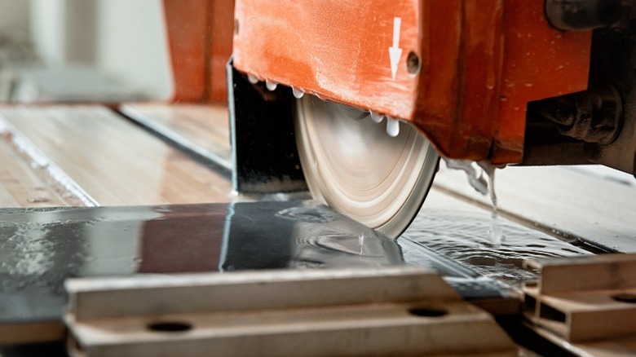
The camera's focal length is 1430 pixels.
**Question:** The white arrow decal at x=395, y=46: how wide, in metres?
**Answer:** About 0.01 m.

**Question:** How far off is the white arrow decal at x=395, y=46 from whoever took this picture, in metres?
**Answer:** 1.29 m or so.

